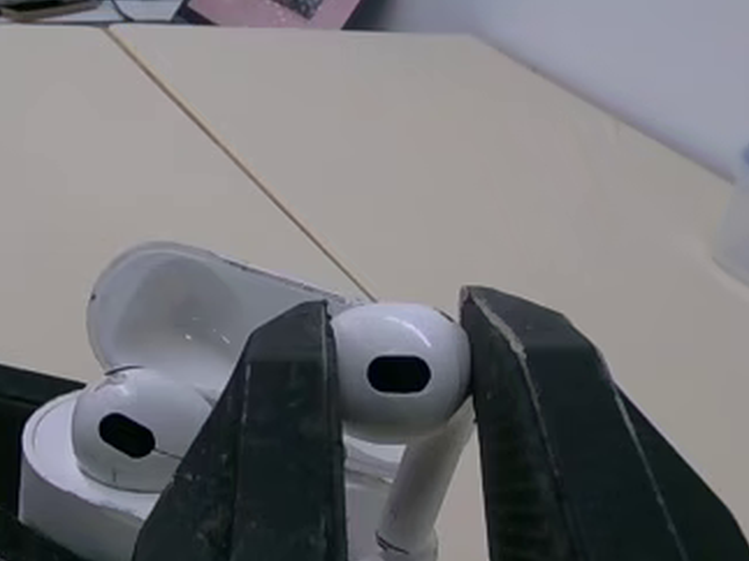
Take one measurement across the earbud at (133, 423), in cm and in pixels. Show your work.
Actual size: about 1.4 cm
Edge pixels: (104, 482), (158, 374)
Size in pixels = sqrt((158 - 104)^2 + (482 - 374)^2) = 121 px
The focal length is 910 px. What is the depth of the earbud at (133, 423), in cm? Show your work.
Depth = focal length * actual size / size in pixels = 910 * 1.4 / 121 = 10.5 cm
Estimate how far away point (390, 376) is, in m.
0.094
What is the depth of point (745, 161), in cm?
53.6
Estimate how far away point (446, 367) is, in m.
0.093
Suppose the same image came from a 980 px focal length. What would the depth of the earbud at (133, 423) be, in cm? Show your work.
Depth = focal length * actual size / size in pixels = 980 * 1.4 / 121 = 11.3 cm
